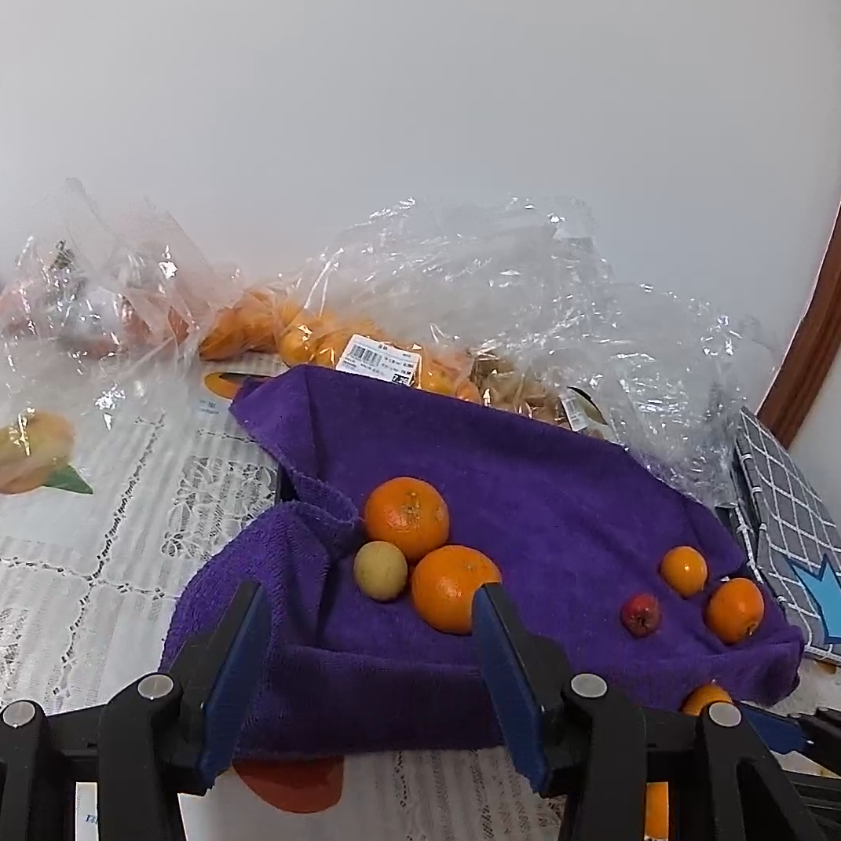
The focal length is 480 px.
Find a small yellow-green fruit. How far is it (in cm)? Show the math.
Location: (380, 569)
Edges: (380, 541), (380, 601)
Size in the image = 601 - 541 = 60 px
Physical size ~ 2.6 cm
Depth = focal length * physical size / size in the image = 480 * 2.6 / 60 = 20.8 cm
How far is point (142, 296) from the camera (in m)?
0.26
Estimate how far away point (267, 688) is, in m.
0.13
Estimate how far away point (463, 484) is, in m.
0.30
